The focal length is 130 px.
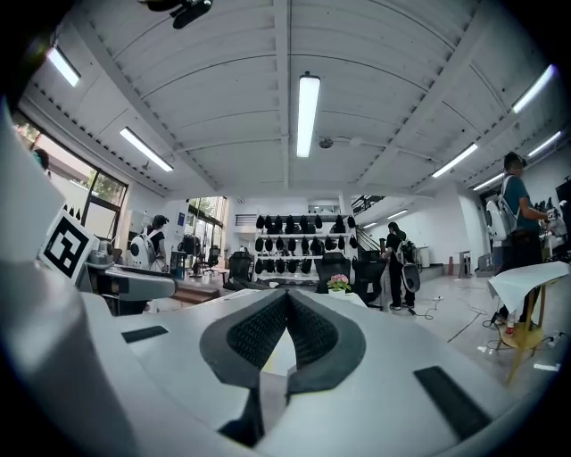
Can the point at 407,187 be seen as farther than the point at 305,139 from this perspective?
Yes

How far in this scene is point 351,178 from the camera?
3121 mm

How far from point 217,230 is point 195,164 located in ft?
10.907

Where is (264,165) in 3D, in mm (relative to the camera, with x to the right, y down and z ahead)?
(-470, -1258, 2733)

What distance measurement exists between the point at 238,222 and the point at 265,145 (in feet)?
13.071

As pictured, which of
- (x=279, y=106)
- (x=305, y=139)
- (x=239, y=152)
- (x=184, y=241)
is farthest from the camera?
(x=184, y=241)

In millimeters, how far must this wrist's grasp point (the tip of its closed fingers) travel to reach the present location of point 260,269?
2432

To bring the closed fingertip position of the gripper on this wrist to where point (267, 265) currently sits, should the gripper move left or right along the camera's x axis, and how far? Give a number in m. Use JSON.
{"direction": "left", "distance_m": 0.345}

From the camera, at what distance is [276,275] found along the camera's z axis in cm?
242.8

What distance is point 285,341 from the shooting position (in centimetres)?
32.8

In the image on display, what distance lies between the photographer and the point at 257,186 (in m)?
3.441

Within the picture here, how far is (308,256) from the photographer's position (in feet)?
7.974

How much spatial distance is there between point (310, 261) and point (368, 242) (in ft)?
14.581

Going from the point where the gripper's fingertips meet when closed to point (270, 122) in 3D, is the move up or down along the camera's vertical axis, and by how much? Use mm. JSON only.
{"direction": "up", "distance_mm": 1542}

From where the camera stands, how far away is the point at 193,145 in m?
1.955

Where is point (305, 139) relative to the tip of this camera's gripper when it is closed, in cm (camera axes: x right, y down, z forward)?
(26.4, -119.9, 153.9)

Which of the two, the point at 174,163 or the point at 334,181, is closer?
the point at 174,163

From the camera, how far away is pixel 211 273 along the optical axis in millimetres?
4665

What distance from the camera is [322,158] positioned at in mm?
2486

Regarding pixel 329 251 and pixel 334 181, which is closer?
pixel 329 251

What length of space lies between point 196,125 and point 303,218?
7.983 feet

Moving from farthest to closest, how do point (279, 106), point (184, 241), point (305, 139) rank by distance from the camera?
point (184, 241)
point (305, 139)
point (279, 106)

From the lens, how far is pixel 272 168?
2839 millimetres

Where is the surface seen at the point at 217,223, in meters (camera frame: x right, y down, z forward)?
(-2.834, -0.033, 5.171)

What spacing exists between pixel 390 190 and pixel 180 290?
6018 millimetres

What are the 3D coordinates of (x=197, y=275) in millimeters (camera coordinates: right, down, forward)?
(-3114, 1787, 4074)

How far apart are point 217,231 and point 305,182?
409.3cm
